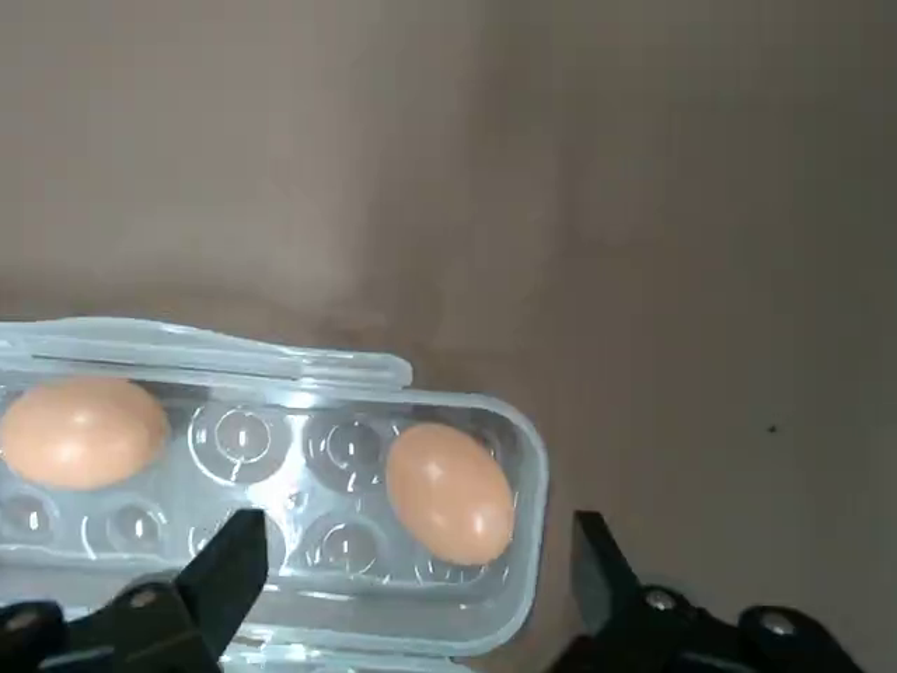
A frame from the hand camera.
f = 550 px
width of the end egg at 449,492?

About 4.1cm

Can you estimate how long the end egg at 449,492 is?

About 5.7cm

